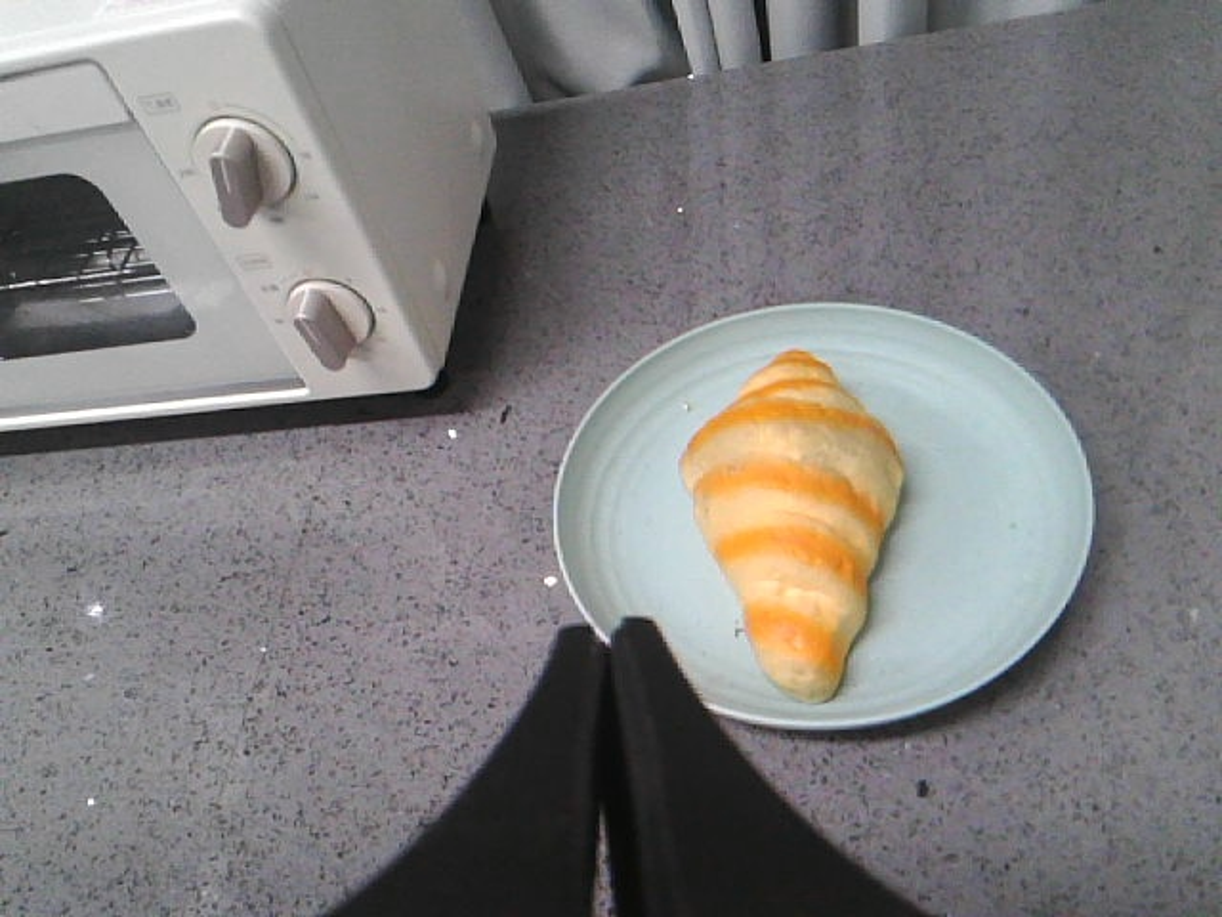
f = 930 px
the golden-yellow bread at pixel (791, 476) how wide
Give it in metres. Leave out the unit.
0.074
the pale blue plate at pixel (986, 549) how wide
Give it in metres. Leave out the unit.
0.196
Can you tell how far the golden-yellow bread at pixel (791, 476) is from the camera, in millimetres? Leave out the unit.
337
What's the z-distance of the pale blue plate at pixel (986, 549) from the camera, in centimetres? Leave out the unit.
35.0
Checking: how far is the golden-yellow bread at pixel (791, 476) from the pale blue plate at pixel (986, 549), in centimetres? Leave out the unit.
8.1
